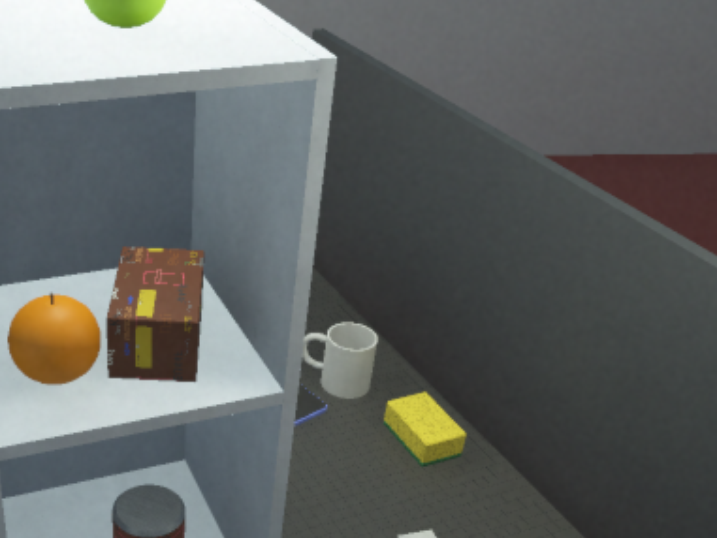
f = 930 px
Distance from the mug near (345,363) to the sponge near (424,429)?
1) 14 cm
2) 69 cm
3) 31 cm
4) 150 cm
Answer: 1) 14 cm
What distance separates point (0,347) from point (367,345)?
1) 12 cm
2) 21 cm
3) 36 cm
4) 62 cm
Answer: 4) 62 cm
Is point (4,273) at less than 200 cm from the camera?
1) No
2) Yes
Answer: 2) Yes
What's the depth of the mug near (345,363) in this frame?
1) 200 cm
2) 127 cm
Answer: 2) 127 cm
Point (0,347) — depth?
1) 43 cm
2) 80 cm
Answer: 2) 80 cm
